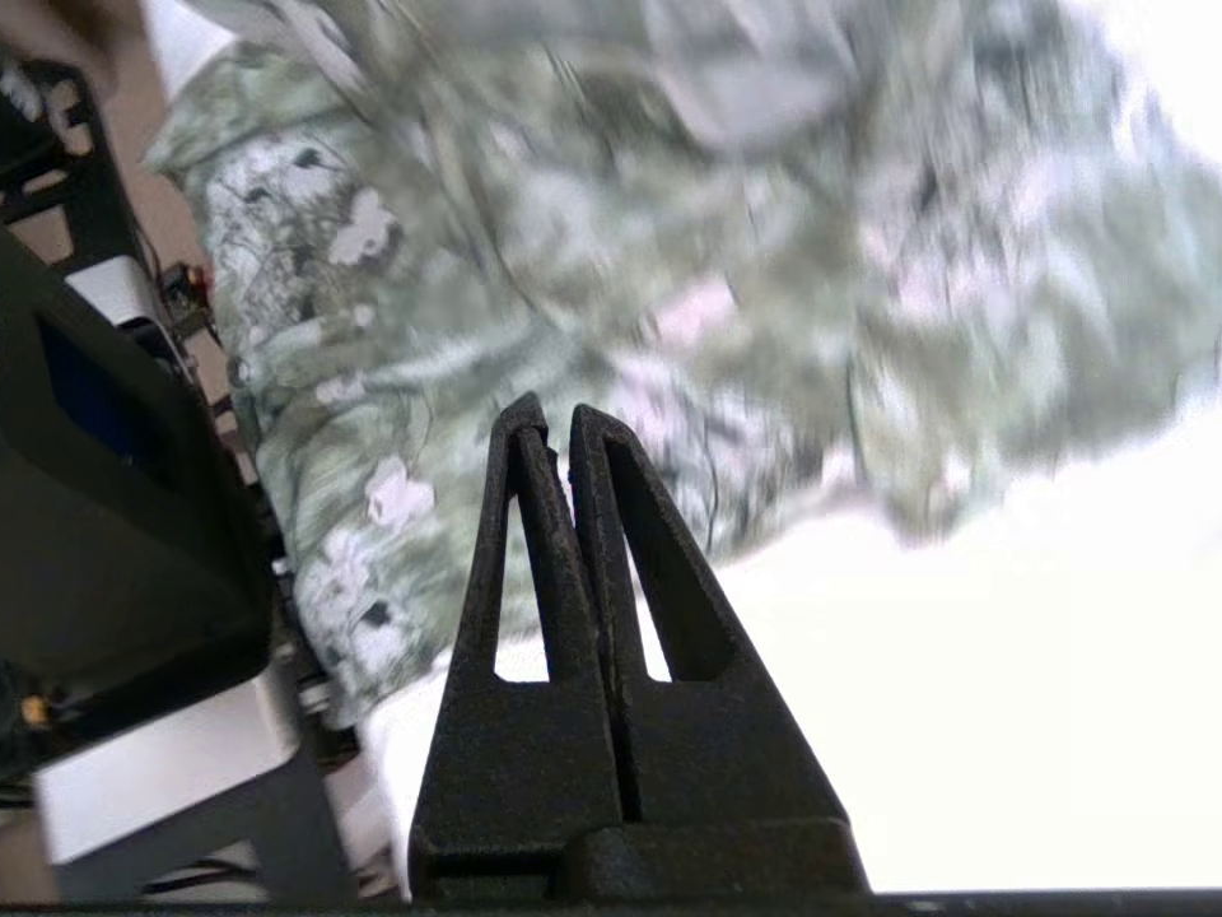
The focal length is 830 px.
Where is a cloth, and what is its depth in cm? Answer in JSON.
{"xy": [836, 233], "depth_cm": 36.7}
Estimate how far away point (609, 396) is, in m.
0.402
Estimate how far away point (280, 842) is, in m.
0.441
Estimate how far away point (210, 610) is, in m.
0.470
